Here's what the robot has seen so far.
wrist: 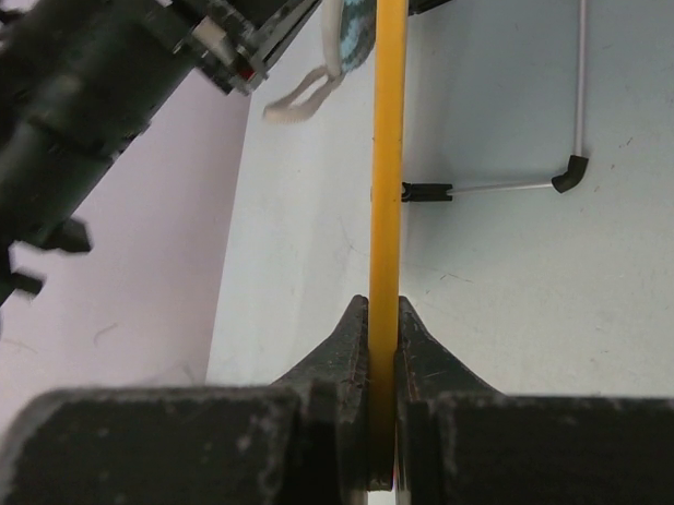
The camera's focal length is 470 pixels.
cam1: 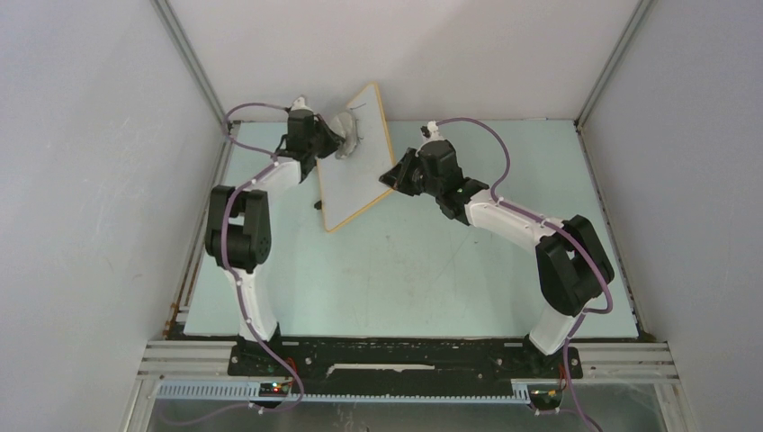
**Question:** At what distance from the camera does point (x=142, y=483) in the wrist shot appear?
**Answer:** 32 mm.

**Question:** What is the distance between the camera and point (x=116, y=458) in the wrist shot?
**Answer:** Maybe 34 mm.

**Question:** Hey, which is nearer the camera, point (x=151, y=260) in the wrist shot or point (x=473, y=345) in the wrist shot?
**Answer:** Closer: point (x=473, y=345) in the wrist shot

